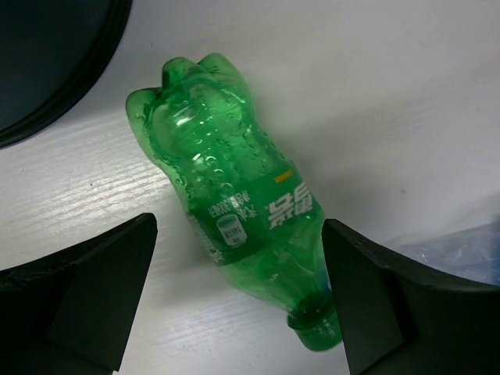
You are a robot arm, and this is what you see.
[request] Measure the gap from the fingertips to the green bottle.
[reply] 0.7 inches
